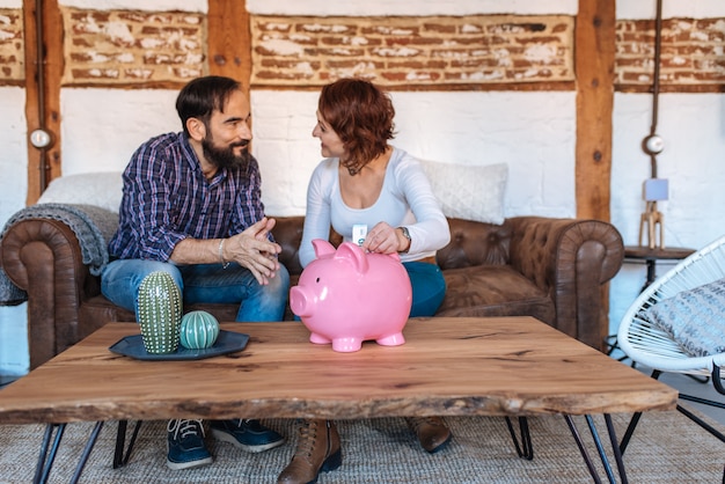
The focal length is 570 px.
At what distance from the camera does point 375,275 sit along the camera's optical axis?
1307 millimetres

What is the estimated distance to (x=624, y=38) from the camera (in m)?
3.38

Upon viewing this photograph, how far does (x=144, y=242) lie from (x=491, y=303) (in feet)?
4.36

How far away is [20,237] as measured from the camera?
2178mm

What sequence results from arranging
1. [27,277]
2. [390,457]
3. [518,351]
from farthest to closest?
[27,277] → [390,457] → [518,351]

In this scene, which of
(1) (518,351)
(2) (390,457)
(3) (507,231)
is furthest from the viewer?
(3) (507,231)

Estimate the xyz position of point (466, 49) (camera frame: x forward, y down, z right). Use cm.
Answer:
(335, -113, 61)

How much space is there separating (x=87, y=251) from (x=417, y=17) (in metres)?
2.23

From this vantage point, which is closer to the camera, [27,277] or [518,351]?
[518,351]

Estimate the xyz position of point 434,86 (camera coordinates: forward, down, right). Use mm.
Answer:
(3371, -915, 425)

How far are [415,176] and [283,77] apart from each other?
63.7 inches

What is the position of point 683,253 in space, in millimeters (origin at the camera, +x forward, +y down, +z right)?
(2848, 55, 1595)

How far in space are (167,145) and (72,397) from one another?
1340mm

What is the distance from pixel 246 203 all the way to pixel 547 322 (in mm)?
1302

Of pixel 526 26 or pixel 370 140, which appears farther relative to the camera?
pixel 526 26

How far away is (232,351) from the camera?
1.27m

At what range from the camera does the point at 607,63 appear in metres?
3.35

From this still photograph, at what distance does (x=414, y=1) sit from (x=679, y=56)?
1.59 metres

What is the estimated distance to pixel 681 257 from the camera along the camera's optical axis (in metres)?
2.79

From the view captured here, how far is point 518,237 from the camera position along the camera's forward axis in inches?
113

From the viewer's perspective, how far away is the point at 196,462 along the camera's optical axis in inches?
67.3

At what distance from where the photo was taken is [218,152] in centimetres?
217

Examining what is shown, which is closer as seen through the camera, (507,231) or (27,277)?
(27,277)
